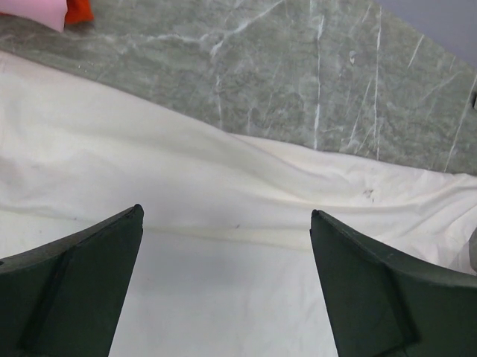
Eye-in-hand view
How far off is the fabric near (90, 150) from whoever took this picture? A rough figure will do. Say it as you would aloud. Two hundred fifty-two millimetres
Should you shift left or right to be lined up with the fabric near (90, 150)? Left
